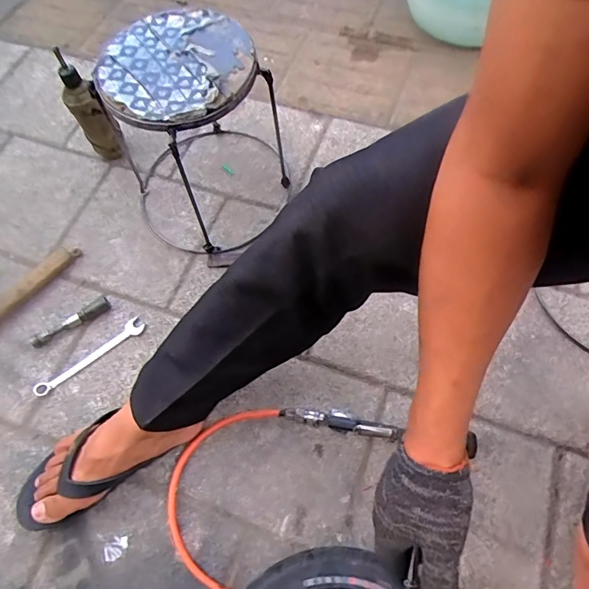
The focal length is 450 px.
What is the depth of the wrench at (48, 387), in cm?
73.2
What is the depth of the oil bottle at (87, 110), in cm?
81.5
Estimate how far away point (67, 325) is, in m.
0.742
